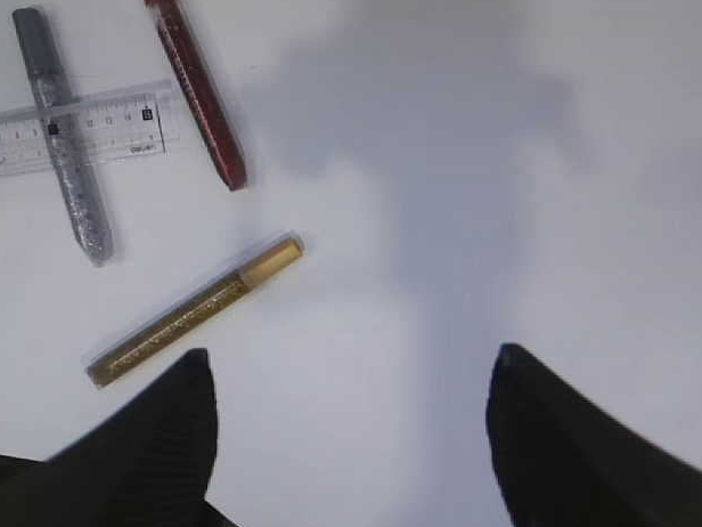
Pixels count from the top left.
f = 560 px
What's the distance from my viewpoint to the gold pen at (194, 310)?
I'd say 11.5 in.

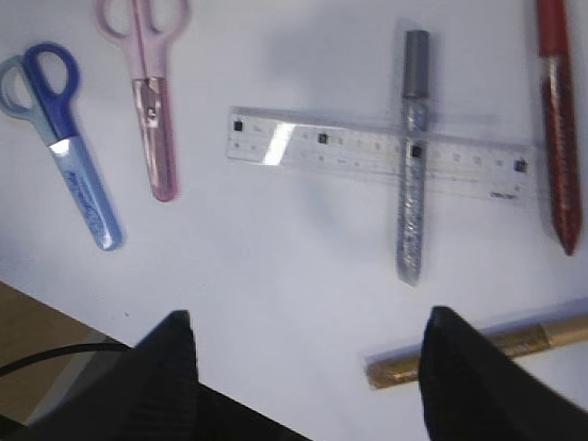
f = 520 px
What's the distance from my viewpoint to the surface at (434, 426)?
I'd say 4.3 in.

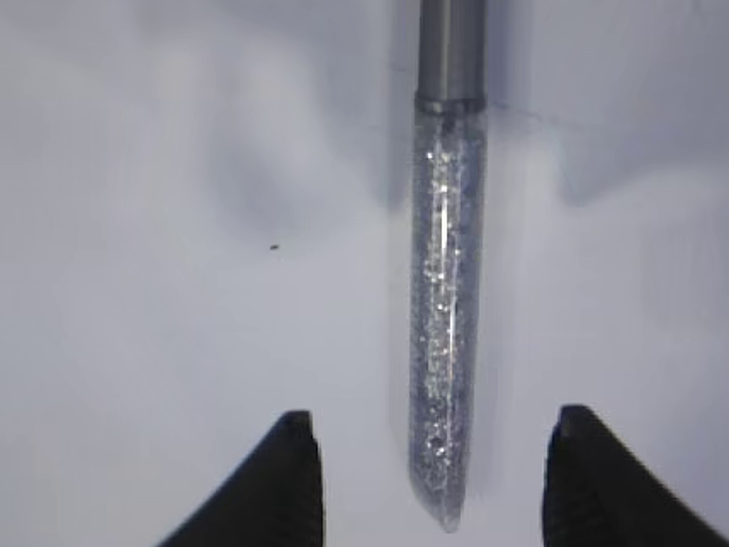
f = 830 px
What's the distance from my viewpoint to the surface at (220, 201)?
I'd say 7.2 in.

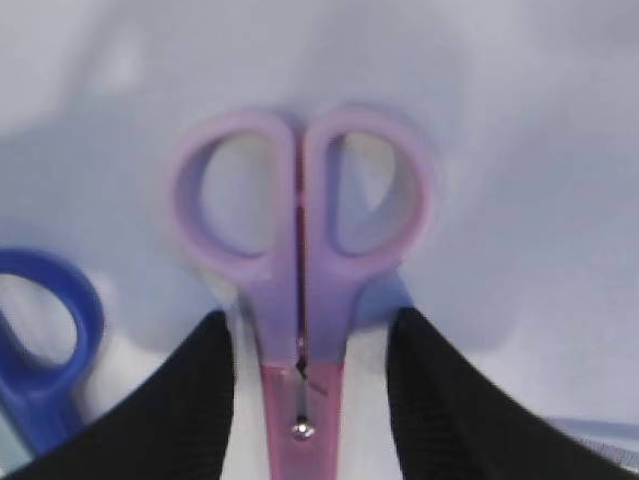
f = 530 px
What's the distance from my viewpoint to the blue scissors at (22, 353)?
I'd say 4.7 in.

